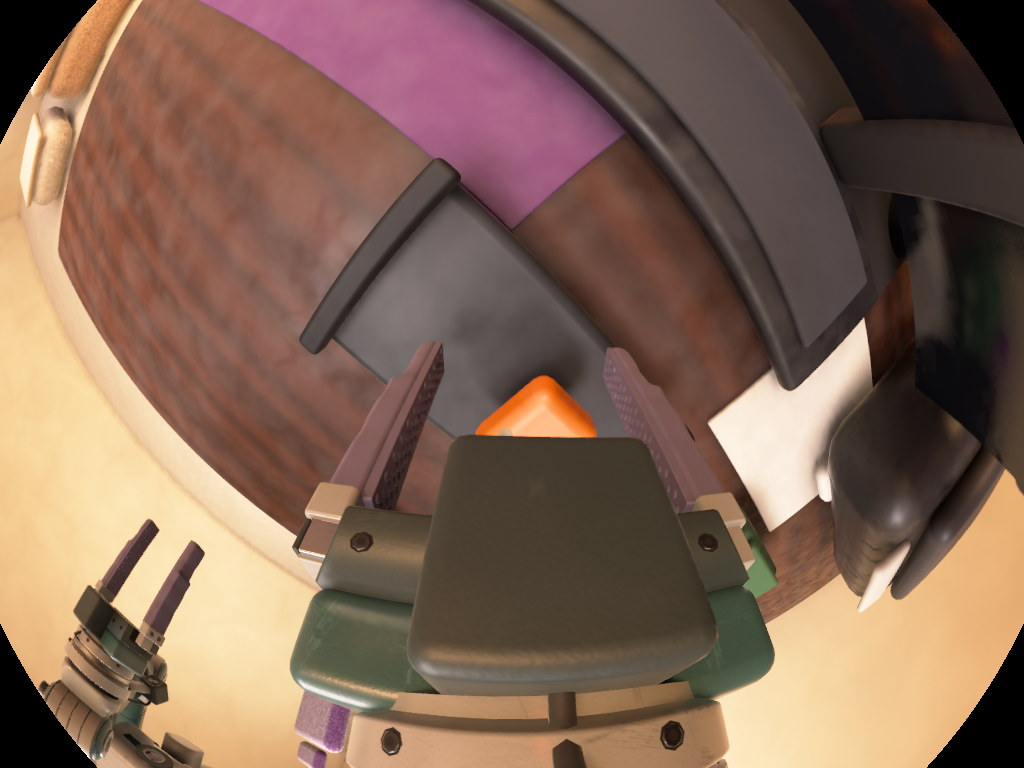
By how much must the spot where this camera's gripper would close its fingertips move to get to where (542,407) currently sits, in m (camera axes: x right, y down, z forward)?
(0.008, 0.023, -0.012)

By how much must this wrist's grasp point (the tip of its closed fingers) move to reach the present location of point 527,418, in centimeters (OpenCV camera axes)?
(0.1, 2.8, -0.9)

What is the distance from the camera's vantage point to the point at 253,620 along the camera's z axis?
1.405 metres

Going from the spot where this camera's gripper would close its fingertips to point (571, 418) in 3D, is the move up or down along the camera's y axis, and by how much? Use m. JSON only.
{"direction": "down", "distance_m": 0.029}

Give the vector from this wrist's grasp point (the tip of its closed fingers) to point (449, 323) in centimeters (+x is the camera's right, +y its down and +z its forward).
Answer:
(-4.1, -2.1, 1.4)

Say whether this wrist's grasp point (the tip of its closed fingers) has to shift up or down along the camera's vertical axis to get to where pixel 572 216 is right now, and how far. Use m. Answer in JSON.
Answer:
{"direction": "up", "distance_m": 0.087}

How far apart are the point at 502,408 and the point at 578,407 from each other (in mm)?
39

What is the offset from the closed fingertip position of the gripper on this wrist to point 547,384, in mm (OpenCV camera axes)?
(11, 12, -6)

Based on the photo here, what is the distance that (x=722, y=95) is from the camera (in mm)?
112

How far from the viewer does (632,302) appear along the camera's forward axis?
20.8 cm

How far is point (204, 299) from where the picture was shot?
0.664 feet

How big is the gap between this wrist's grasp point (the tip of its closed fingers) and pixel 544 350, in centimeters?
2.5

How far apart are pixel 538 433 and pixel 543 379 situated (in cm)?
2.6

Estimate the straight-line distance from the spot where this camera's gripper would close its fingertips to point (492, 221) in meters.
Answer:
0.073

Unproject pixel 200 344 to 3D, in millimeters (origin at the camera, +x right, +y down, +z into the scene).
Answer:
(-290, -37, 222)

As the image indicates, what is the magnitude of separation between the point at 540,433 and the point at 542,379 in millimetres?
26

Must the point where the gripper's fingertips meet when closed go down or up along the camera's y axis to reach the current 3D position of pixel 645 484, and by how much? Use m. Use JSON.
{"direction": "down", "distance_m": 0.026}

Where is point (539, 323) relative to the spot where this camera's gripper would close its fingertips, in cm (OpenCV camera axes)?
(0.9, -2.0, 1.4)

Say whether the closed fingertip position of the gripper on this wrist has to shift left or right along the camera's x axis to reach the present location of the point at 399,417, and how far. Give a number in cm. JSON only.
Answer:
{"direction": "left", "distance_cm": 4.3}

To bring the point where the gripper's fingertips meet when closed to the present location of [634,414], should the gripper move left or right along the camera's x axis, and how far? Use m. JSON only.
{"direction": "right", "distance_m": 0.040}
